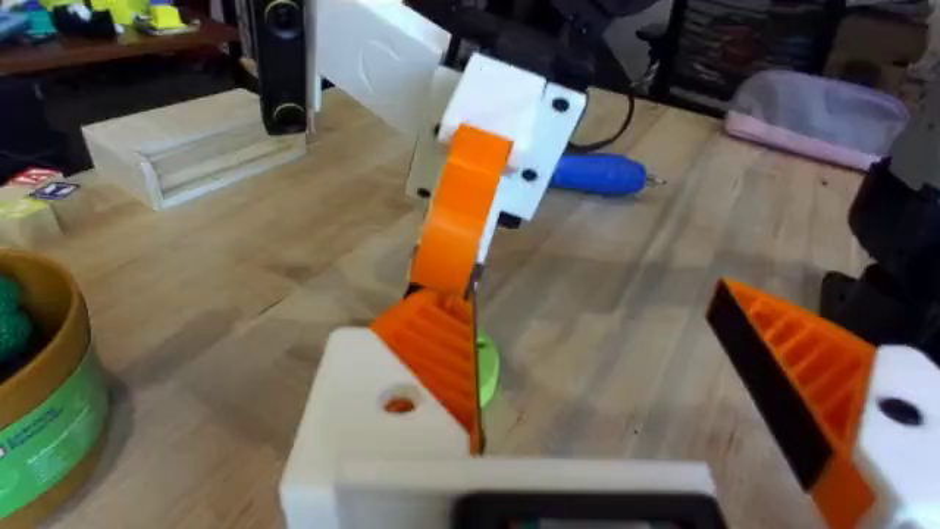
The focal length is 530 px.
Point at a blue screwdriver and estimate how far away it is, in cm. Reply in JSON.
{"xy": [602, 174], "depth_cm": 60.3}
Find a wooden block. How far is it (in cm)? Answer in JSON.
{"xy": [174, 152], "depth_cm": 53.8}
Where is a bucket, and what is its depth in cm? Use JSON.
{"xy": [53, 394], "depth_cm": 25.5}
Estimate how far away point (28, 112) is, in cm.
126.4
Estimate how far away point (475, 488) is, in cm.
8.4
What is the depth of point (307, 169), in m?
0.625
